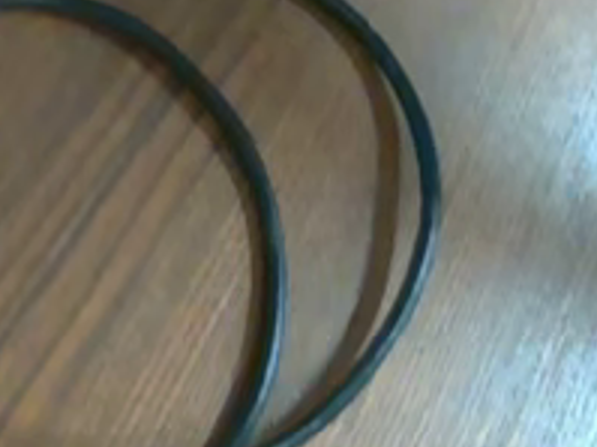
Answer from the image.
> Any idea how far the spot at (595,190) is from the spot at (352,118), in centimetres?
About 8.0 centimetres.
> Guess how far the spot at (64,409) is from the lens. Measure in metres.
About 0.249 metres.
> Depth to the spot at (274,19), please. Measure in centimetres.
About 30.1 centimetres.
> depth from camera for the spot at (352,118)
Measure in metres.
About 0.299 metres.
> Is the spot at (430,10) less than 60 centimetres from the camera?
Yes.
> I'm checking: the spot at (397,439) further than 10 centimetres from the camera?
Yes.
